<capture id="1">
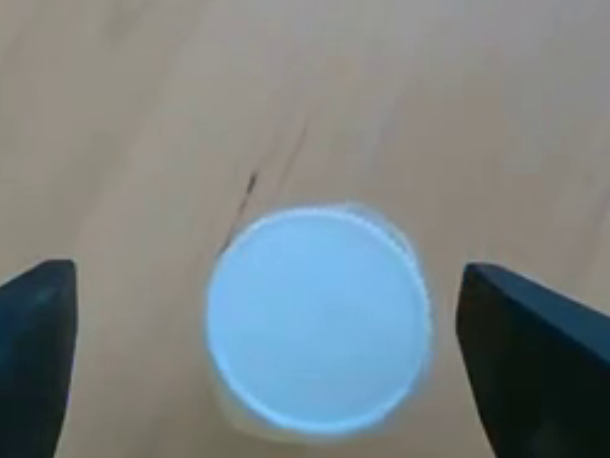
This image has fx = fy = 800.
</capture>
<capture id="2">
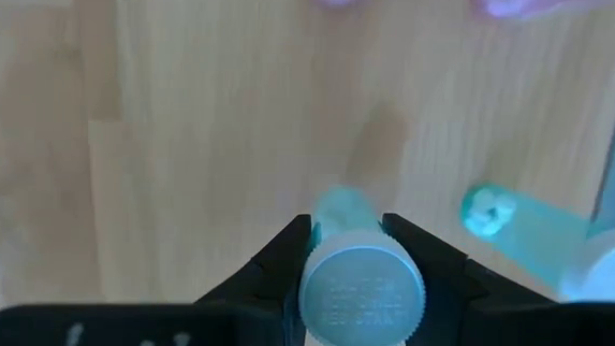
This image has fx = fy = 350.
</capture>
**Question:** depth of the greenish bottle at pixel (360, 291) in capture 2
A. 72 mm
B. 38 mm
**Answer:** A

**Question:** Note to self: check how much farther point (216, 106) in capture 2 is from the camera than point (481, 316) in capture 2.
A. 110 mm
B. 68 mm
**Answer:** B

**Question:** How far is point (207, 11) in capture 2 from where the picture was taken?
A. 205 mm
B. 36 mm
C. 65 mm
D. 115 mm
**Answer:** D

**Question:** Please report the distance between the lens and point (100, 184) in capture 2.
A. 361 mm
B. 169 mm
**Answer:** B

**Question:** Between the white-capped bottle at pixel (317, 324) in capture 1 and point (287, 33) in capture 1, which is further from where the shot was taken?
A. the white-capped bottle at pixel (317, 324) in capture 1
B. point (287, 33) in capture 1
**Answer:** B

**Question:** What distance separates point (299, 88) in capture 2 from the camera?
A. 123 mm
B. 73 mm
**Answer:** A

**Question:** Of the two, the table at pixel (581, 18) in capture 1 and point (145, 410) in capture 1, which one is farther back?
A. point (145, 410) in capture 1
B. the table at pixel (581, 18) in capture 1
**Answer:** B

